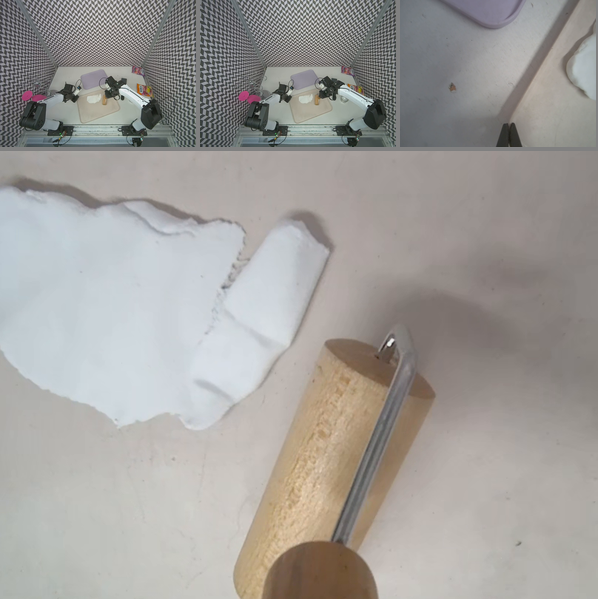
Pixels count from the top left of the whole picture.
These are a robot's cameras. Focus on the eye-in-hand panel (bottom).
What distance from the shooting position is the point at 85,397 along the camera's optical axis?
9.05 inches

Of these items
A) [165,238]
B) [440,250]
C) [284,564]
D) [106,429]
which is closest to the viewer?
[284,564]

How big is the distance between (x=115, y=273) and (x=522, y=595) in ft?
0.682

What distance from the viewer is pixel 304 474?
15.5cm

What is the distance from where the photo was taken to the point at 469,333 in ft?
0.617

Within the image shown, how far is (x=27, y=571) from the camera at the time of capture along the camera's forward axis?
0.257m

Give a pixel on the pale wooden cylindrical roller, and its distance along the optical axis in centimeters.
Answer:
[313,456], 15.4 centimeters

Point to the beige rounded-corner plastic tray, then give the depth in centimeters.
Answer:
[543,224], 17.9 centimeters

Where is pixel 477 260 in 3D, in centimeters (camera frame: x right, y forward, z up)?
(6.3, 18.5, 3.7)

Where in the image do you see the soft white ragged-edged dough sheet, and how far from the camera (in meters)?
(97, 304), 0.220 meters

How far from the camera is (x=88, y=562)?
0.801 ft

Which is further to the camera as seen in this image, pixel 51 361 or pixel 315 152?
pixel 51 361

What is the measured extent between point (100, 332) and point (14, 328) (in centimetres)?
4.9

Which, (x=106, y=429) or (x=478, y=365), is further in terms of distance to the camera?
(x=106, y=429)

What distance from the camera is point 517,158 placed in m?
0.179

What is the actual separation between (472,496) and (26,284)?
0.214 meters

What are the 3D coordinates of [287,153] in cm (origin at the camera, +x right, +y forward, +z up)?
(-0.5, 19.6, 7.8)

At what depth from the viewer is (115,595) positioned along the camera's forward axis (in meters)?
0.242

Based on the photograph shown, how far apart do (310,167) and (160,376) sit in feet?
0.332

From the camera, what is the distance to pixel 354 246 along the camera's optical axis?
19.4 centimetres
